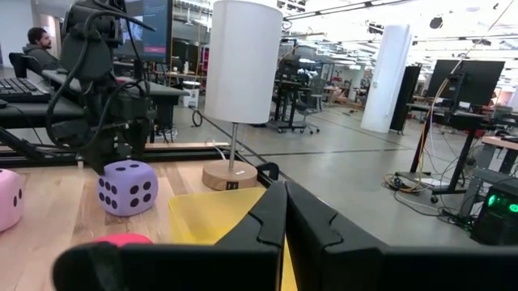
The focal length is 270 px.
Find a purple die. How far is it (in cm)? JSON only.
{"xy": [128, 182], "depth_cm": 46.2}
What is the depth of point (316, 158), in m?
3.812
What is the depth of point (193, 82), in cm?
500.1
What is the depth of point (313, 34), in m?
5.877
